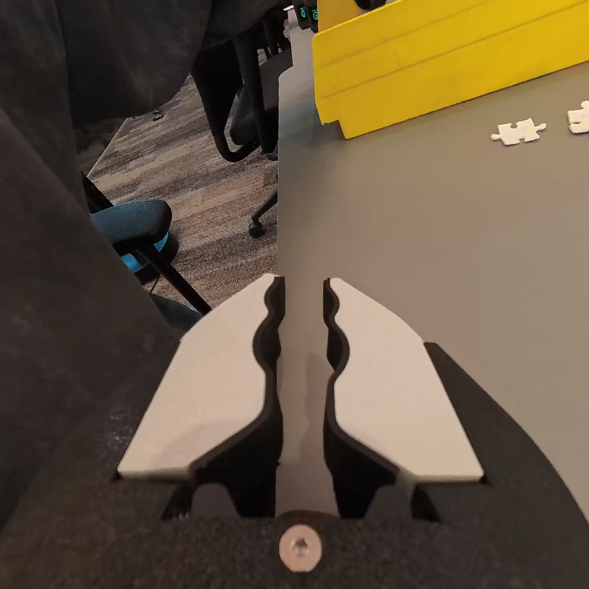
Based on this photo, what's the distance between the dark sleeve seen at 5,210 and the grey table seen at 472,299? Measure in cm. 25.7 cm
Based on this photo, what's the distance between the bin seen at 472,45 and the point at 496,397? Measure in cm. 30.4 cm
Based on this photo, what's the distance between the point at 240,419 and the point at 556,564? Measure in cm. 5.7 cm
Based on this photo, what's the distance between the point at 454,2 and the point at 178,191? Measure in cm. 206.9 cm
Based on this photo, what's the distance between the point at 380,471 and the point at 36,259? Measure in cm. 20.4 cm
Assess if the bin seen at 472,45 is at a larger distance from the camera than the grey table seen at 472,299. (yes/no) Yes
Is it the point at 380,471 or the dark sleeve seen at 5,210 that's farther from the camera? The dark sleeve seen at 5,210
